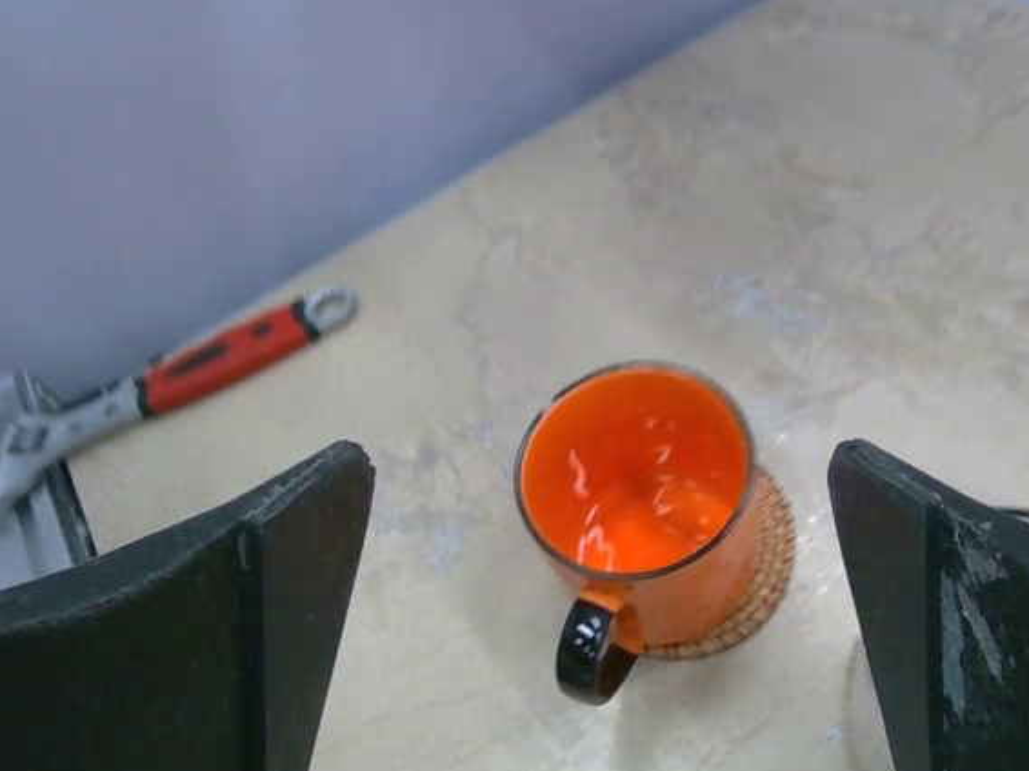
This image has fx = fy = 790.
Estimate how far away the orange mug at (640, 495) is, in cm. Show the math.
True span ≈ 11.6 cm
Edges: (611, 366), (673, 642)
Span in pixels = √((673 − 611)² + (642 − 366)²) = 283 px
Depth = focal length × true span ÷ span in pixels = 790 × 11.6 ÷ 283 = 32.4 cm
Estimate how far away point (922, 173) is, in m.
0.48
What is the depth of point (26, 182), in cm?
43.6
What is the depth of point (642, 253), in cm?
47.9
